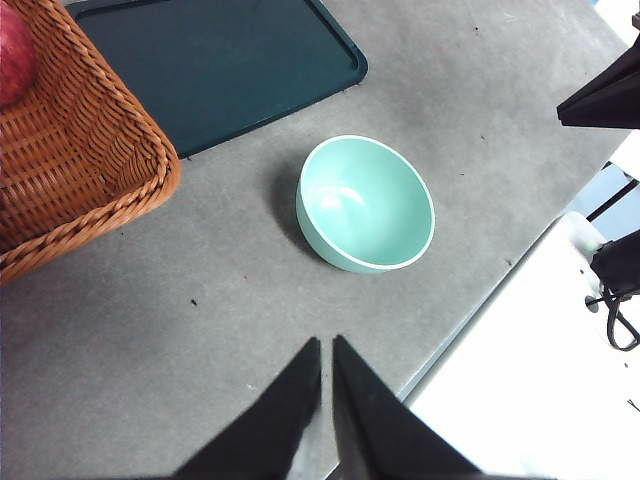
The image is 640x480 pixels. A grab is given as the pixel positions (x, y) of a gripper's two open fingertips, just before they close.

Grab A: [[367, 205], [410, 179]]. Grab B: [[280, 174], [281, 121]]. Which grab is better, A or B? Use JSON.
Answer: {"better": "A", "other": "finger_hits_object"}

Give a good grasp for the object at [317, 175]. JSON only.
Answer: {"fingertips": [[281, 157], [319, 200]]}

